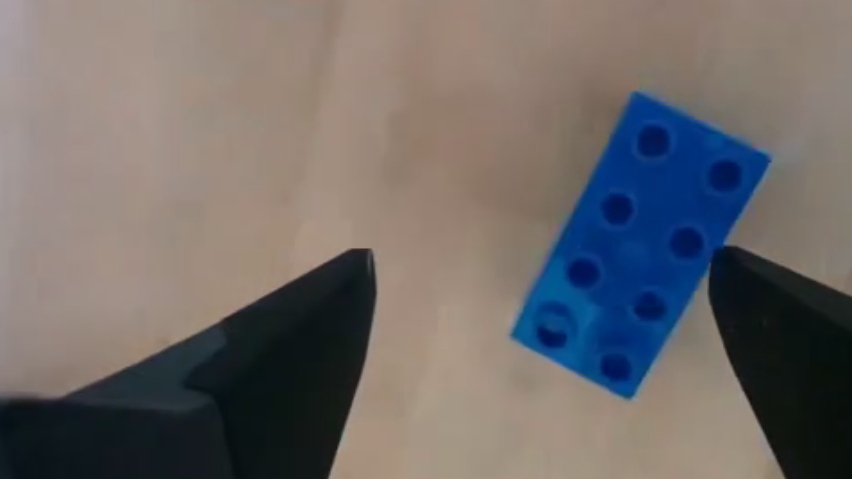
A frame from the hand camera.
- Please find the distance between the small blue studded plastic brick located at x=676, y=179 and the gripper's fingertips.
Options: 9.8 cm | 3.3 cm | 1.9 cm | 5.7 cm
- 3.3 cm
